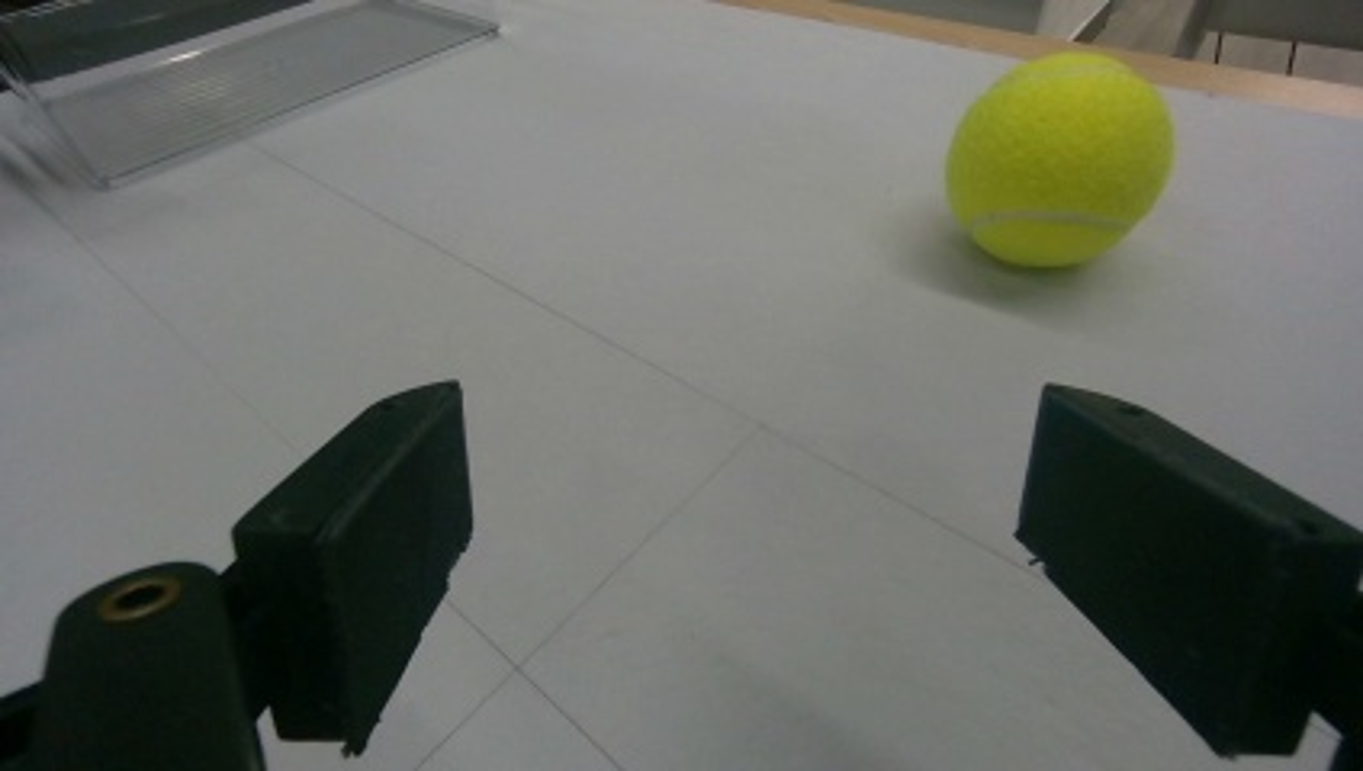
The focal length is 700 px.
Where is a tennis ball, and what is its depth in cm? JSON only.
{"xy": [1062, 146], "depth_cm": 20.6}
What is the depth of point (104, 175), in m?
0.340
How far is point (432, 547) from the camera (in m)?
0.083
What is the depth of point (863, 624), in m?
0.160
